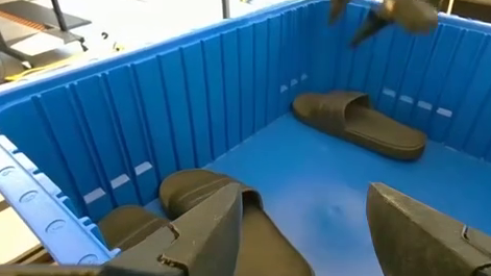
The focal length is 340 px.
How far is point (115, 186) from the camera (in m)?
0.393
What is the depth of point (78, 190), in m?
0.355
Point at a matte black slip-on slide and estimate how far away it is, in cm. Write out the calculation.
Location: (338, 113)
Opposite edges: (299, 95), (424, 144)
Span in the image = √((424 - 299)² + (144 - 95)²) = 134 px
Real span ≈ 23.2 cm
Distance from the camera = focal length · real span / span in the image = 340 · 23.2 / 134 = 58.9 cm
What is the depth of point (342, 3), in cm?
47.1
